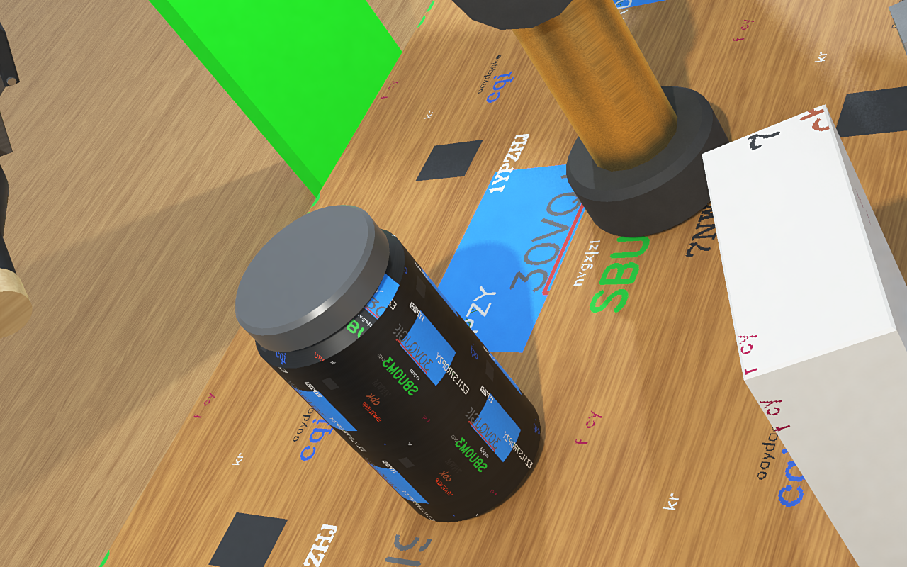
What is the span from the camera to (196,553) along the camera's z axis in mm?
649

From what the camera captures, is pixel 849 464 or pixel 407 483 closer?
pixel 849 464

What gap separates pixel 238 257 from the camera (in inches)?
86.44

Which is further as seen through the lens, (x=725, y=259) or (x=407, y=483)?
(x=407, y=483)

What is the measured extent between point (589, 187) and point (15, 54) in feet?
11.120

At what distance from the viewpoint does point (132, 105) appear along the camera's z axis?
9.566ft

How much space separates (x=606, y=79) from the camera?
57.7 centimetres

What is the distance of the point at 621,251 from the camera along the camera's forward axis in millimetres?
630

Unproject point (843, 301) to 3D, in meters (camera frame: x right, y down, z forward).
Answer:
(0.096, 0.004, 0.301)

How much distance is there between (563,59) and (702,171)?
0.094 metres

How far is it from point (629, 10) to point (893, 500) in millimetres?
499

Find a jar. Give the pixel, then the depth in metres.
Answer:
[388,363], 0.493 metres

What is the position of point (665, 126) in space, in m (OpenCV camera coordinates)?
(0.105, -0.078, 0.607)

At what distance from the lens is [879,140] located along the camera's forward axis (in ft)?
1.923

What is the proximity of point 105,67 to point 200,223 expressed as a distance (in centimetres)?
103.2

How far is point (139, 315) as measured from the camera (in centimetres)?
224.5

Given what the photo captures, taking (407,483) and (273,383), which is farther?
(273,383)

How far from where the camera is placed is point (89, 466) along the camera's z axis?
2006 millimetres
